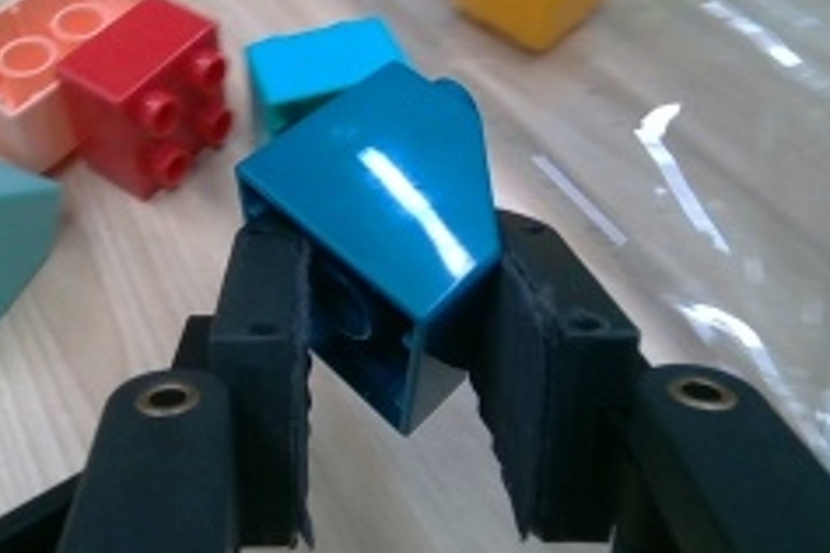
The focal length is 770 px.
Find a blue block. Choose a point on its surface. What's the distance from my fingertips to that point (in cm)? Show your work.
Where the fingertips would meet: pixel (388, 261), depth ≈ 11.2 cm
Blue block: pixel (372, 176), depth ≈ 9.5 cm
Forward = object depth - fingertip depth = 9.5 - 11.2 = -1.7 cm
Right of the fingertips ≈ -0.3 cm
Down from the fingertips ≈ -1.2 cm
Straight-line distance = sqrt(forward^2 + right^2 + down^2) = sqrt((-1.7)^2 + (-0.3)^2 + (-1.2)^2) = 2.1 cm
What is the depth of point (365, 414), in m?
0.144
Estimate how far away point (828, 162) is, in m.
0.186
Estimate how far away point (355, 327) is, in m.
0.100
